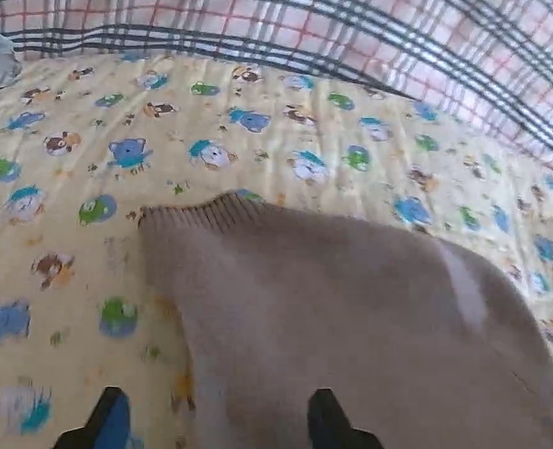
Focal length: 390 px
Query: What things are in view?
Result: A tan knitted garment, a yellow cartoon-print sheet, a plaid fabric, two dark gripper tips and part of a pale object at the left edge.
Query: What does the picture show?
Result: A brownish knitted garment with a ribbed edge lies on a pale yellow sheet printed with cartoon animals, with two dark gripper fingers at the bottom.
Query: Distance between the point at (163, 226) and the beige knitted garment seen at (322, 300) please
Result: 10.2 cm
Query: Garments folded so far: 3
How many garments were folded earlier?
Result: 3 garments were folded earlier.
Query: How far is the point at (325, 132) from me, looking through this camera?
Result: 35.6 cm
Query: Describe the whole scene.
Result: A tan knitted garment is spread on a pale yellow fabric covered in colorful cartoon animals. Behind it is a plaid fabric with dark, white and pinkish lines. Two dark gripper tips reach in from the bottom edge.
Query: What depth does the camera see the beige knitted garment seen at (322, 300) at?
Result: 19.8 cm
